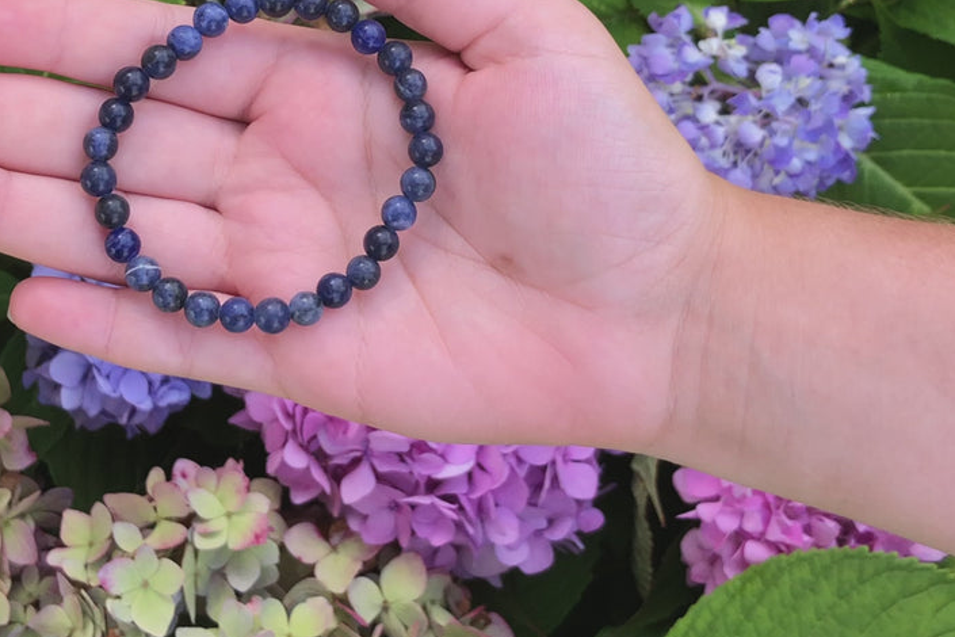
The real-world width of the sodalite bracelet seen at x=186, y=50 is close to 67 mm.
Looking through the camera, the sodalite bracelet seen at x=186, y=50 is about 336 mm away.
